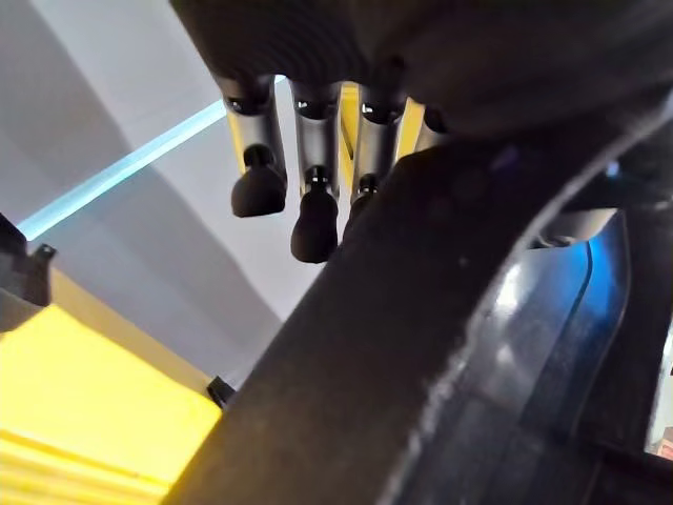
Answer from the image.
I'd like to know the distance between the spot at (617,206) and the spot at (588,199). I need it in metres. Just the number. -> 0.006
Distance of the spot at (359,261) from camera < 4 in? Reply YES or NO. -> YES.
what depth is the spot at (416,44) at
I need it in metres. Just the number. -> 0.055
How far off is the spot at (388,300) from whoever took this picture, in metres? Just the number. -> 0.061
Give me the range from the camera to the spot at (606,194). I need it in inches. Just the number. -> 2.7
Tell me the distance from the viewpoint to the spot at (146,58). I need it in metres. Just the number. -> 0.547
